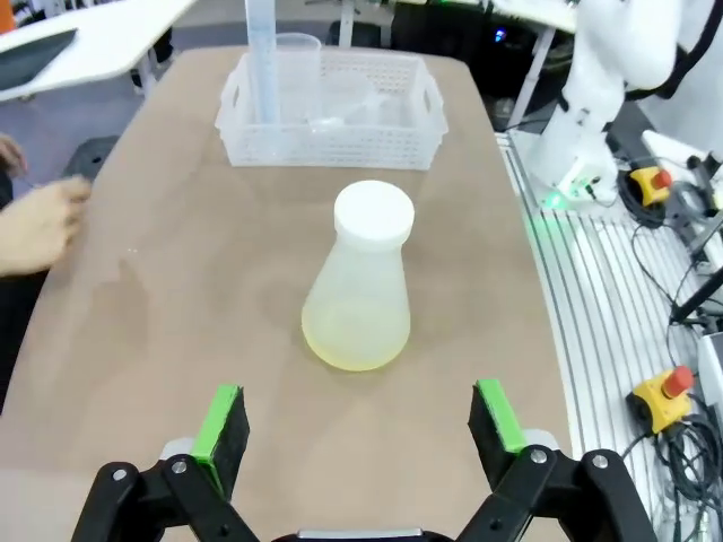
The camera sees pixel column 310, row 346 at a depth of 37.7 cm.
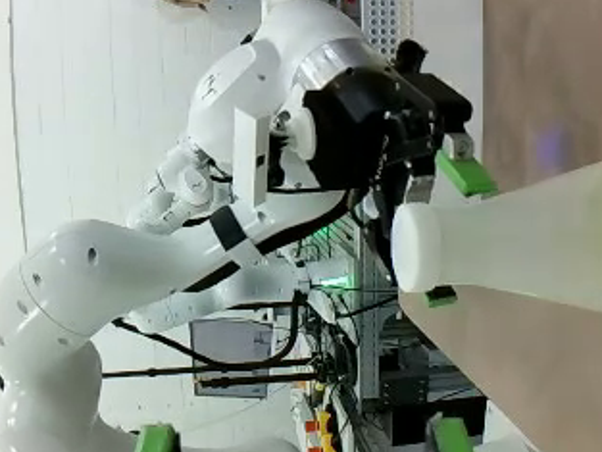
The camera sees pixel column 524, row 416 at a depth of 60.6 cm.
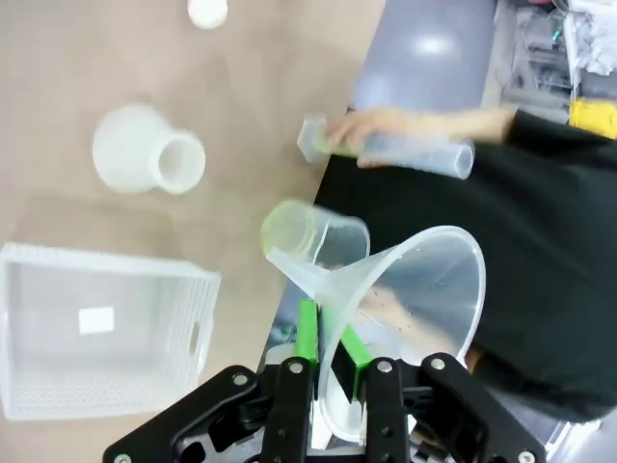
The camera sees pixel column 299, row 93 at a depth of 52.8 cm.
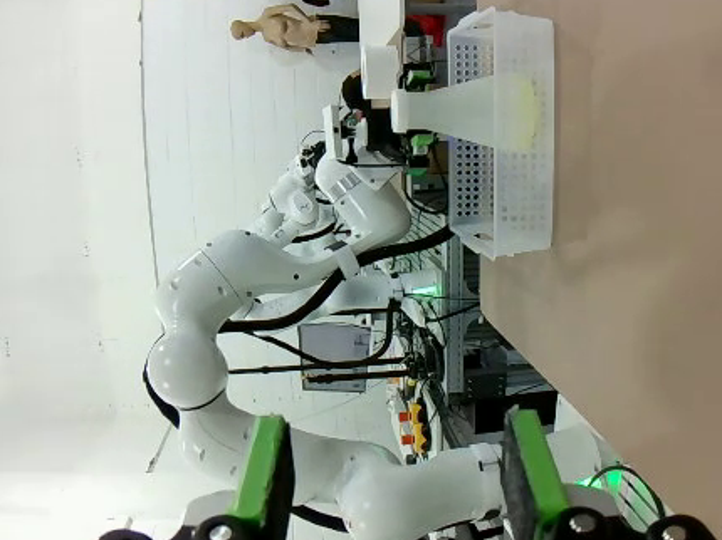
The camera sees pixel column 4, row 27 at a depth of 364.8 cm.
